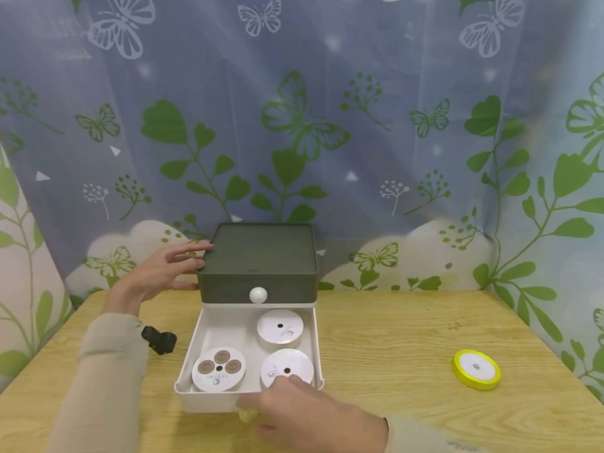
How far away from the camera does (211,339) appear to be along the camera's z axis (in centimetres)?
54.3

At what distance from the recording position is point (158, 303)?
74.1cm

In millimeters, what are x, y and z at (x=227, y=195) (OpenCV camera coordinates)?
(-151, -70, 645)

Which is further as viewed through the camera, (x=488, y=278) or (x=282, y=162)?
(x=488, y=278)

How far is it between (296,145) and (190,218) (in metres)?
0.280

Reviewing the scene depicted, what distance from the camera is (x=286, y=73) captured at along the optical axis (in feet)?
1.740

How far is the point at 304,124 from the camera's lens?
57.3 centimetres

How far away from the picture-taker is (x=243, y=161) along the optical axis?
60.6cm

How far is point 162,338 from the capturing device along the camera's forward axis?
451mm

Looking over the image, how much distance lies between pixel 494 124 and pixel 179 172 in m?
0.623

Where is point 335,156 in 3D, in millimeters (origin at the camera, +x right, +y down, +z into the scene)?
(65, -151, 612)

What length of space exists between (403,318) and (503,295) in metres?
0.267

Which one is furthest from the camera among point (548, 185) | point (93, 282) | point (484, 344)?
point (93, 282)

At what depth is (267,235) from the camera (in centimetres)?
64.9

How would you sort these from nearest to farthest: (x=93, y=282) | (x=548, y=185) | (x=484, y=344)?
(x=548, y=185) → (x=484, y=344) → (x=93, y=282)

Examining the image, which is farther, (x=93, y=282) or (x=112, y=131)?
(x=93, y=282)

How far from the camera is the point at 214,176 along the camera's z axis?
2.034 ft

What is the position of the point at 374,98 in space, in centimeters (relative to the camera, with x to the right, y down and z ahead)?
(12.3, -24.4, 54.3)

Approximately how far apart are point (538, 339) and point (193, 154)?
31.54 inches

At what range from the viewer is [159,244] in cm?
70.3

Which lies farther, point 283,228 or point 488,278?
point 488,278

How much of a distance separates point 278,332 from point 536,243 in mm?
542

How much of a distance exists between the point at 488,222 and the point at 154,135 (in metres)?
0.716
